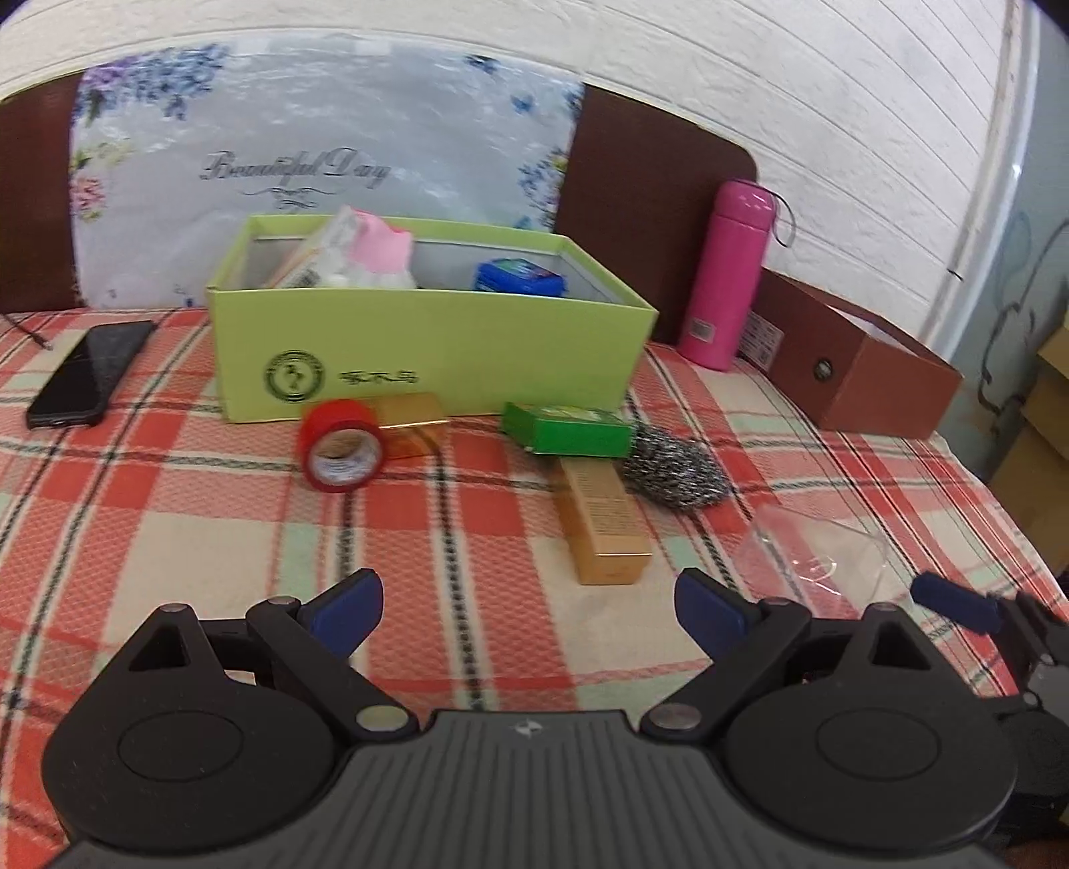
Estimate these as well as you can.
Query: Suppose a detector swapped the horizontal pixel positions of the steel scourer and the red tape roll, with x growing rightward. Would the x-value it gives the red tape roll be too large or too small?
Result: Too large.
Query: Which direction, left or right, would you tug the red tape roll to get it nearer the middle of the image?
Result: Right.
